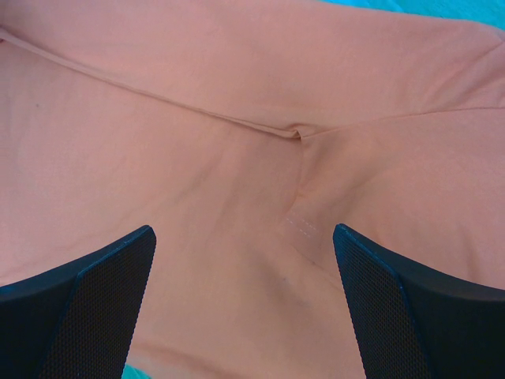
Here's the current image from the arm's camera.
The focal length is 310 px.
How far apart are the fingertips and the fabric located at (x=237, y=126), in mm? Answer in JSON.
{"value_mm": 120}
